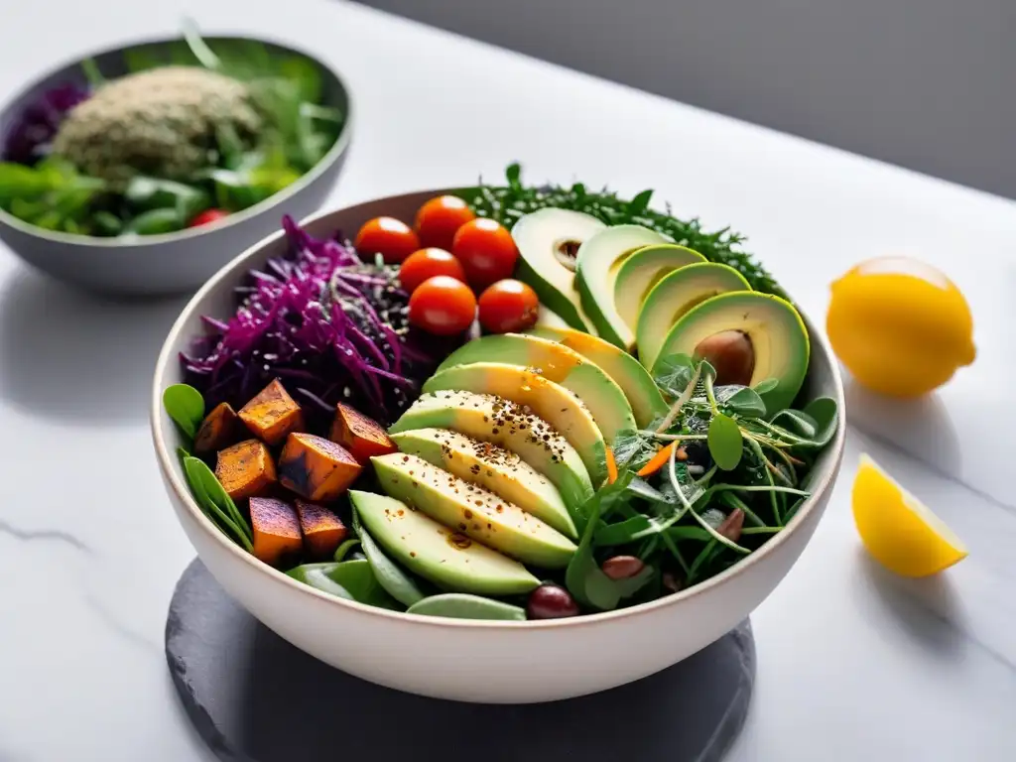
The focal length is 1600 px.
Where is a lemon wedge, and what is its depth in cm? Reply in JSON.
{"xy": [900, 525], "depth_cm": 70.9}
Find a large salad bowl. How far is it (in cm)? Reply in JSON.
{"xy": [476, 642], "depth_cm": 58.5}
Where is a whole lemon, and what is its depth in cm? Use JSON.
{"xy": [899, 326], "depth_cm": 77.9}
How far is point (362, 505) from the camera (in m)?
0.65
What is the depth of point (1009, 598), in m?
0.71
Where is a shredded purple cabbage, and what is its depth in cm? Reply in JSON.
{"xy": [317, 335], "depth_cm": 73.3}
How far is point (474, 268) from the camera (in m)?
0.75
